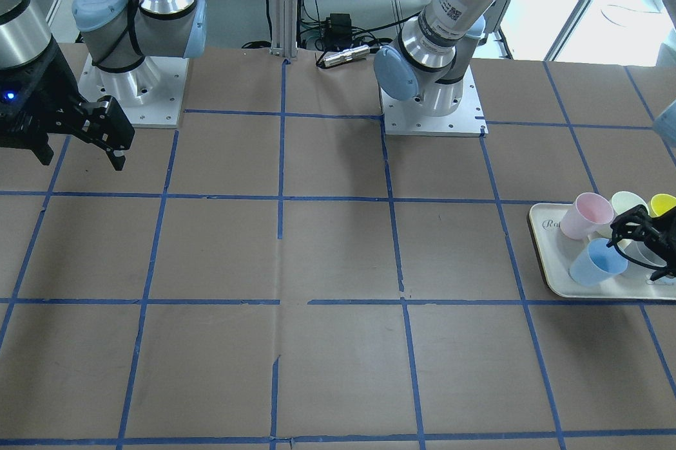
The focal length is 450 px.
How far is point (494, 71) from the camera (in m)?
1.210
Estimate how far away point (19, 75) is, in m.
0.412
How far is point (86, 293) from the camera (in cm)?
84.3
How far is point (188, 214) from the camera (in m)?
0.940
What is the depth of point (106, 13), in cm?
88.1
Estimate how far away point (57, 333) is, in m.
0.803
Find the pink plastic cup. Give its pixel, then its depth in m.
(589, 212), 0.935 m
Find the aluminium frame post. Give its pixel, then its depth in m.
(283, 43), 1.158 m
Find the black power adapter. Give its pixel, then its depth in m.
(338, 25), 2.268 m
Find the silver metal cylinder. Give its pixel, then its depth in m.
(345, 55), 1.178 m
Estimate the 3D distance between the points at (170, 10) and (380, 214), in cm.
58.2
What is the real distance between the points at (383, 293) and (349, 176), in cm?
28.7
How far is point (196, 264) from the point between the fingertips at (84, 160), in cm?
36.1
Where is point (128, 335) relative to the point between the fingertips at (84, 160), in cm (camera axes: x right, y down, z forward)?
-4.4, 27.3, 24.1
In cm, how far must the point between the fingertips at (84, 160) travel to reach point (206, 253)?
36.7
